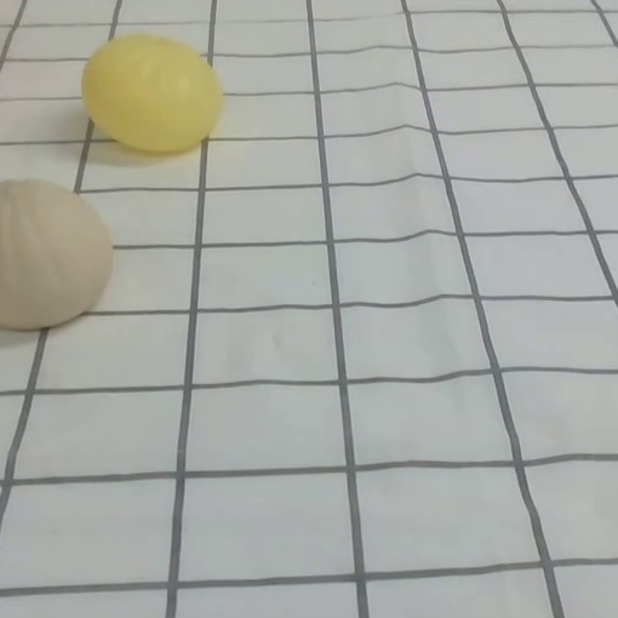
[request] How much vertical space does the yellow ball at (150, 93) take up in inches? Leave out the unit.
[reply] 1.4
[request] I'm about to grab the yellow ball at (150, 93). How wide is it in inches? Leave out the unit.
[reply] 2.1
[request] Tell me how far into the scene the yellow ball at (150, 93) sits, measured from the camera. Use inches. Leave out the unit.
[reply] 16.8
